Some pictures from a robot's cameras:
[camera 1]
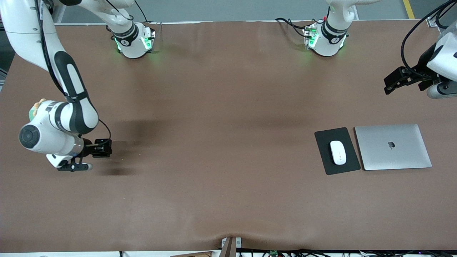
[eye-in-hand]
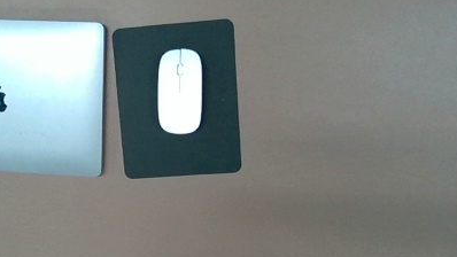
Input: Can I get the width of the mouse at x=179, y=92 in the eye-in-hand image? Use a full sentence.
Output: For the mouse at x=179, y=92 in the eye-in-hand image, the width is 0.058 m.
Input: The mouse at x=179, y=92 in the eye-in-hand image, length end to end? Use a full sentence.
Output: From one end to the other, the mouse at x=179, y=92 in the eye-in-hand image is roughly 0.112 m.
